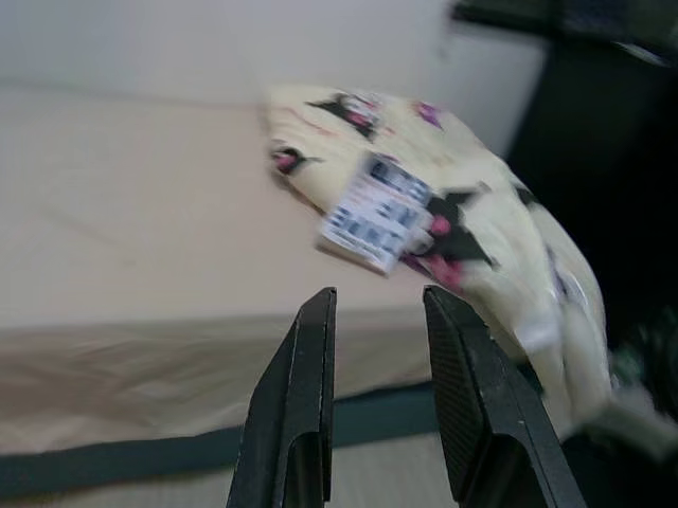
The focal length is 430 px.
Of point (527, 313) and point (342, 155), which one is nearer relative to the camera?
point (527, 313)

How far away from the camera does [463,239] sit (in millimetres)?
712

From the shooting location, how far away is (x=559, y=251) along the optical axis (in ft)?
2.778

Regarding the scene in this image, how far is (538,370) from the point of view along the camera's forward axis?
671 millimetres

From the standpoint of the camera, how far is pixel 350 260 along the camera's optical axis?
763 millimetres

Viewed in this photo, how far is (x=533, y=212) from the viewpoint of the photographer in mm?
937

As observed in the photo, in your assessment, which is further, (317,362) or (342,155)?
(342,155)

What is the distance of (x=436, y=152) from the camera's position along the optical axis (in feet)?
3.641

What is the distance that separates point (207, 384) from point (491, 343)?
0.642 meters

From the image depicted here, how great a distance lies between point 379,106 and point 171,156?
1.945ft

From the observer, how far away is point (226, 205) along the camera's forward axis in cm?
83.4

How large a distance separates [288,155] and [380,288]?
1.177ft

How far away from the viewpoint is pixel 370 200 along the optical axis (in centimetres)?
77.5

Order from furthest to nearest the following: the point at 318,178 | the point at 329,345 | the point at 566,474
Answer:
1. the point at 318,178
2. the point at 329,345
3. the point at 566,474

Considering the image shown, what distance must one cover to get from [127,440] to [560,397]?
2.386ft

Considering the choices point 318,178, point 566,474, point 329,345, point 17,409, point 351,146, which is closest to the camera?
point 566,474

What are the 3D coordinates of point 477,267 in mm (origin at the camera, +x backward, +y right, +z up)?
(-689, 221, -27)

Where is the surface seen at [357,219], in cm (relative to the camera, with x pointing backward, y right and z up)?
(-76.4, 3.2, 5.4)

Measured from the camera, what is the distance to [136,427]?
67.4 cm

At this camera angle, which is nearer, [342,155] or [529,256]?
[529,256]

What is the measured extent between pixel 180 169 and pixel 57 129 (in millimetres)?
306

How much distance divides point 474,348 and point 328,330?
2.9cm

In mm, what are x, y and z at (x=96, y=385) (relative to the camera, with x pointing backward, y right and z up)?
(-609, -345, -193)
